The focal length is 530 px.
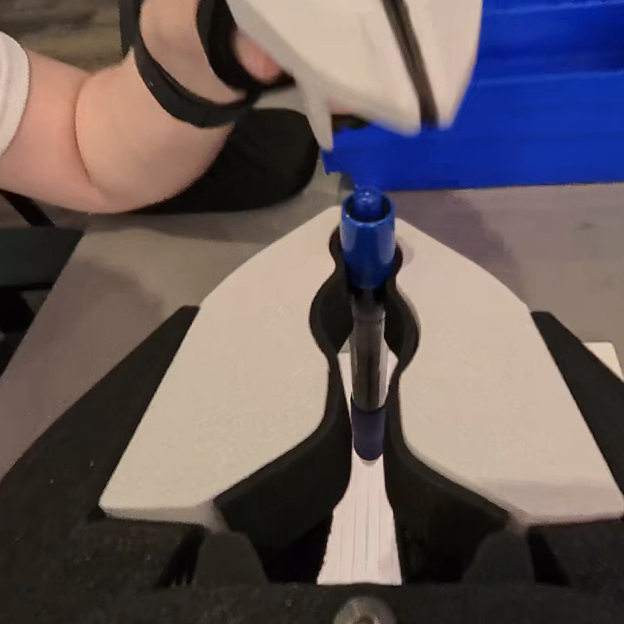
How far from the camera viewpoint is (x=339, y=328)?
0.103m

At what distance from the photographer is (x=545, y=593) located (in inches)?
2.05

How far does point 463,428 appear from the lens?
73mm

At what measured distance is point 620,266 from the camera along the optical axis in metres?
0.332

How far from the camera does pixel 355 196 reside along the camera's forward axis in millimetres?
95

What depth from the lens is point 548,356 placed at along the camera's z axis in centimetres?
8.2

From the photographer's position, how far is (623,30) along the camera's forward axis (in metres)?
0.445

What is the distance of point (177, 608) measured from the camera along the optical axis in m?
0.055

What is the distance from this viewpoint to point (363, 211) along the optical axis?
9.6 centimetres
